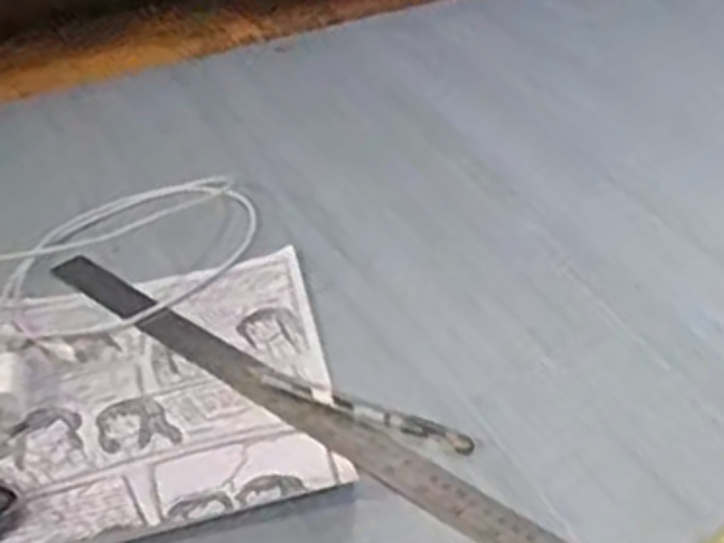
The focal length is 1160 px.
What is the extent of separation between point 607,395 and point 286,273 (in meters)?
0.270

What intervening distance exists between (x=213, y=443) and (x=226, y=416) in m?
0.028

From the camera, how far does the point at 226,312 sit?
83.0 cm

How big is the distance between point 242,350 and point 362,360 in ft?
0.313

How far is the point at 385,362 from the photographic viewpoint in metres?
0.735

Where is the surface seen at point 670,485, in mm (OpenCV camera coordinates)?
(170, 118, 627)

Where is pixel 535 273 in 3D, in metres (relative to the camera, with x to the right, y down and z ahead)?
(0.121, 0.001, 0.799)

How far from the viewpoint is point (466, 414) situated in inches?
27.10

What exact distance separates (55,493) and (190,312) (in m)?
0.191

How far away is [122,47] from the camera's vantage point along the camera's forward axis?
1.339 metres

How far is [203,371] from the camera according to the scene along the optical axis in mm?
768

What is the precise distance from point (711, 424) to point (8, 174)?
35.46 inches

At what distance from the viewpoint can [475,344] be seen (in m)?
0.739

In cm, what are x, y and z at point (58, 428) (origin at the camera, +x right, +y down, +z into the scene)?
(-19.0, 9.8, 73.9)

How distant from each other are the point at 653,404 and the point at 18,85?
854 mm

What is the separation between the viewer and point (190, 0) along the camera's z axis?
147.7cm

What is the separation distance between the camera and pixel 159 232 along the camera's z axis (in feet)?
3.058

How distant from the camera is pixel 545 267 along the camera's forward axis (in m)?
0.801
